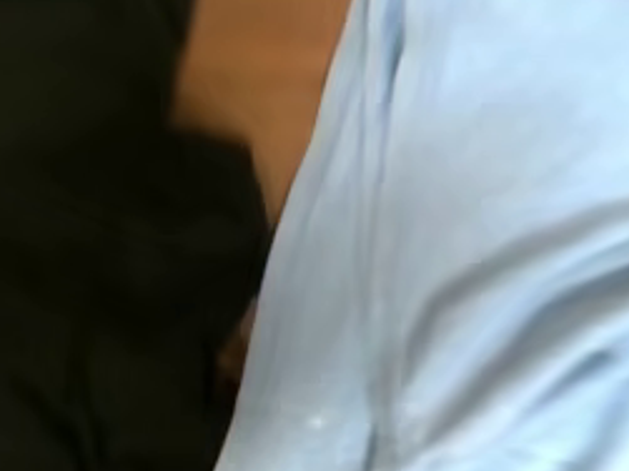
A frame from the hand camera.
Operator: Looking at this photo, what's the depth of pixel (284, 184)? Give it in metres. Roughly is fine. Tell me briefly.
Robot: Maybe 0.32 metres.
Operator: What is the distance between the camera and pixel (169, 108)? Give it in metres. Roughly is fine. Tell me briefly.
Robot: Around 0.31 metres.
Operator: What is the true 3D distance from pixel (545, 53) to pixel (169, 108)? Give it in metres. Roughly is fine. Tell me briefly.
Robot: Best guess: 0.14 metres.
Operator: In the actual world, pixel (294, 404) is how far from pixel (176, 394)? Give it in metres. Roughly is fine. Tell me briefly.
Robot: About 0.05 metres, straight-line.
Operator: Depth of pixel (479, 419) from the viewer? Give it in metres. Roughly is fine. Answer in a sentence.
Robot: The camera is 0.32 metres from pixel (479, 419).
